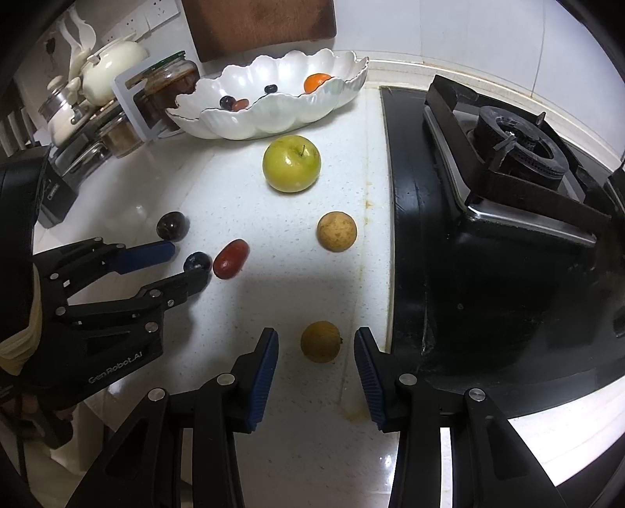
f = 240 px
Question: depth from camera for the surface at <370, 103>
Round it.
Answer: It's roughly 28 cm from the lens.

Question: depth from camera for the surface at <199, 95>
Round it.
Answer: It's roughly 29 cm from the lens.

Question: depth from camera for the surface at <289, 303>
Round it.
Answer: It's roughly 15 cm from the lens.

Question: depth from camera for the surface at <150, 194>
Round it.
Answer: It's roughly 25 cm from the lens.

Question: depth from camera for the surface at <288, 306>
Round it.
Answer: It's roughly 15 cm from the lens.

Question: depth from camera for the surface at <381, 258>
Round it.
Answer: It's roughly 16 cm from the lens.

